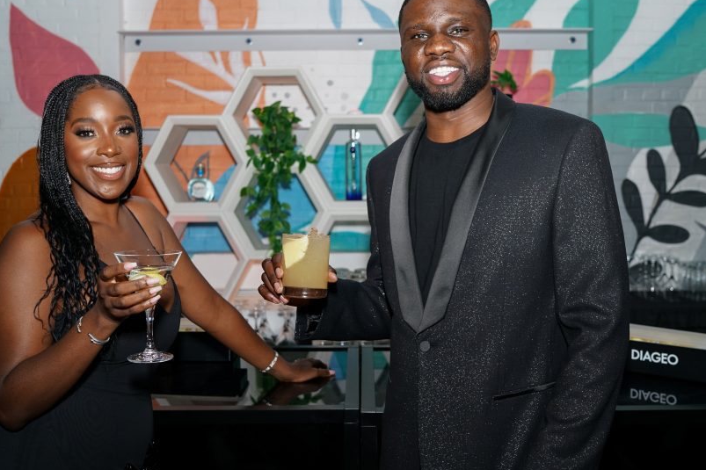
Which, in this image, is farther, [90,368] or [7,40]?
[7,40]

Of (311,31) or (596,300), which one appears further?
(311,31)

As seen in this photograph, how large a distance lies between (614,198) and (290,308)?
2585 millimetres

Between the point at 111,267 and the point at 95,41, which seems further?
the point at 95,41

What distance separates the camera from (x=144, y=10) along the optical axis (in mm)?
4723

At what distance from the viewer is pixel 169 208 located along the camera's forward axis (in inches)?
170

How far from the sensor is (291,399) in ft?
5.88

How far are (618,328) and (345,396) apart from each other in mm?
744

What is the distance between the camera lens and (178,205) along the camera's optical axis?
4323mm

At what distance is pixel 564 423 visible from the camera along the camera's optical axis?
1294 millimetres

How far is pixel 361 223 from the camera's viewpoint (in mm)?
4554

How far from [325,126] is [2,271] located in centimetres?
292

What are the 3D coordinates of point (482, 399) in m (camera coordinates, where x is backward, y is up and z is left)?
(-1.38, -0.32, -0.25)

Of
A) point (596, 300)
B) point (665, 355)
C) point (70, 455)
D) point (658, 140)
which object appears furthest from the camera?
point (658, 140)

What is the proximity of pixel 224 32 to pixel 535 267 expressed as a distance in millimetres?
3727

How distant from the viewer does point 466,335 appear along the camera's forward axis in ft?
4.58

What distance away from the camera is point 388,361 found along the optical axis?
210 centimetres

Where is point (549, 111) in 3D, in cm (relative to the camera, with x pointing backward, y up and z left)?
(-146, 26, -41)

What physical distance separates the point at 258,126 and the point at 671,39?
274cm

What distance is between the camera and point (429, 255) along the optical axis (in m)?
1.50

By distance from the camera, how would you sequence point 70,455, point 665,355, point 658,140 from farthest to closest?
point 658,140 > point 665,355 > point 70,455

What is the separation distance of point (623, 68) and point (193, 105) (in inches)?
111

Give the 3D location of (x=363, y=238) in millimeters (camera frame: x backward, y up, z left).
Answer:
(-4767, -23, -71)
